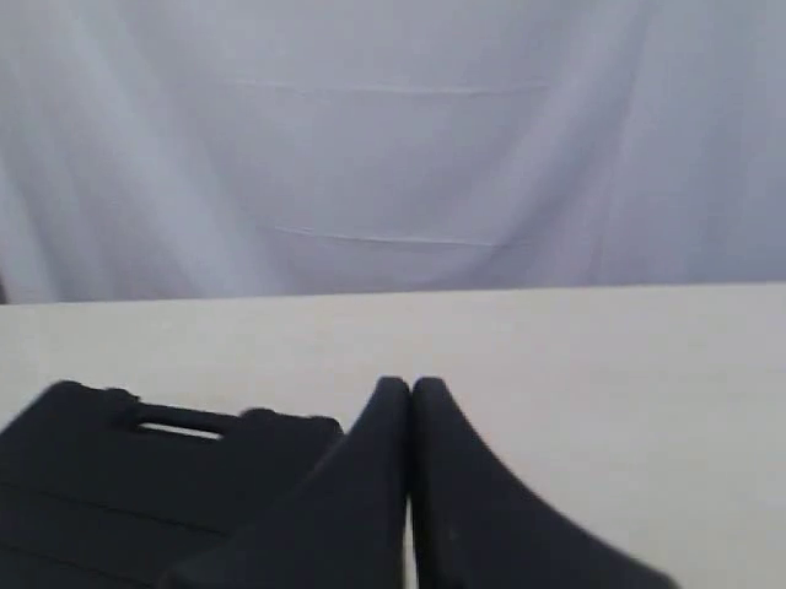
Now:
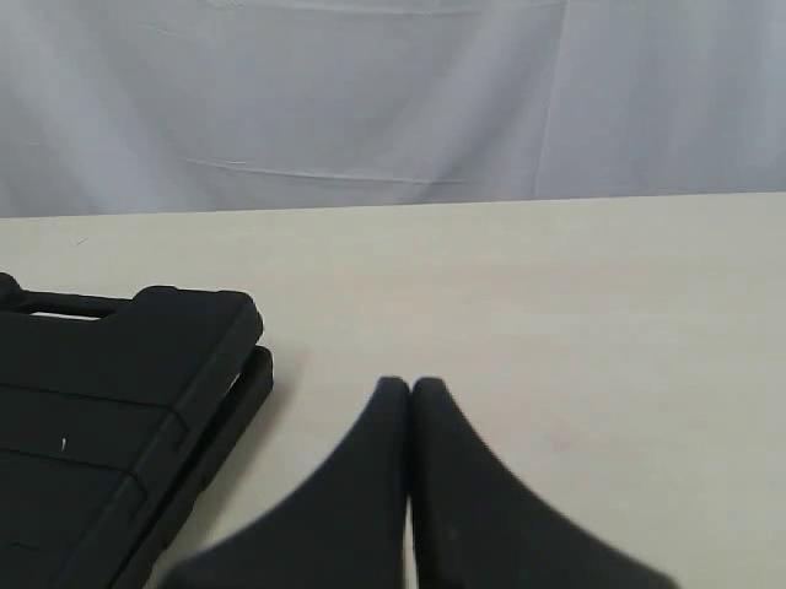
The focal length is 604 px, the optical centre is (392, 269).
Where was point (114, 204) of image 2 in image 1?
[200, 267]
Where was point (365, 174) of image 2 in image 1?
[433, 239]
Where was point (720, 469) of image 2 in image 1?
out of view
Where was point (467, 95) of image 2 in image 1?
[533, 165]
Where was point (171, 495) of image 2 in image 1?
out of view
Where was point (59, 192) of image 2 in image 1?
[151, 256]
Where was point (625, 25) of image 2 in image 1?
[695, 100]
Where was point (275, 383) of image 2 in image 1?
hidden
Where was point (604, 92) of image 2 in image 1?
[674, 164]
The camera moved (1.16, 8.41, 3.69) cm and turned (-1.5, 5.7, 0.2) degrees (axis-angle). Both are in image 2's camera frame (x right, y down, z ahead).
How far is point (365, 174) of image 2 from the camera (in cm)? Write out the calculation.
In image 1: (433, 239)
Lens distortion: small
Corrected for the turn = (433, 239) rotated by (1.5, -5.7, -0.2) degrees = (373, 223)
Disparity in y = 223 − 174 = 49 px
Pixels from centre = 223 − 269 = -46 px
Depth = (focal length × move down − pixels from centre × move ahead) / disparity = (604 × 8.41 − (-46) × 3.69) / 49 = (5079.64 − (-169.74)) / 49 = 5249.38 / 49 = 107.1 cm
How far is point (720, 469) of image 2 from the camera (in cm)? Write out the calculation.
In image 1: out of view, so can't triangulate
Estimated depth ≈ 34.4 cm
